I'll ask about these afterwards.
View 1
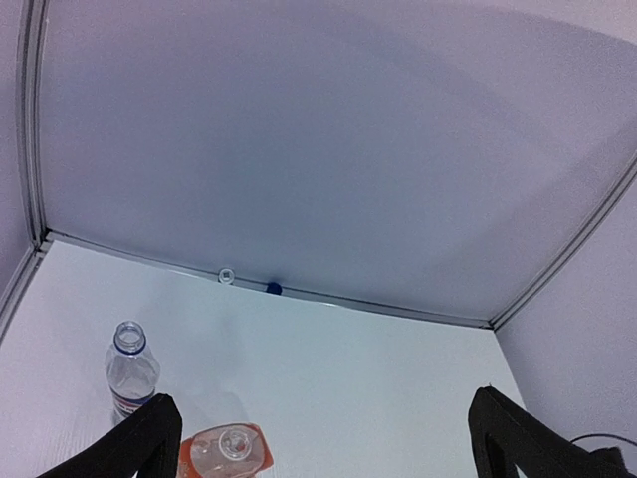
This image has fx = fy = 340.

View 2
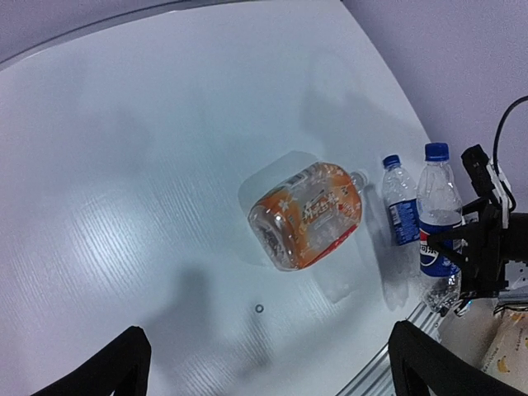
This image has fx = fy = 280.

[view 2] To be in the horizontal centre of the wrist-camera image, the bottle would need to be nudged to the left.
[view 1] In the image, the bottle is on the left.
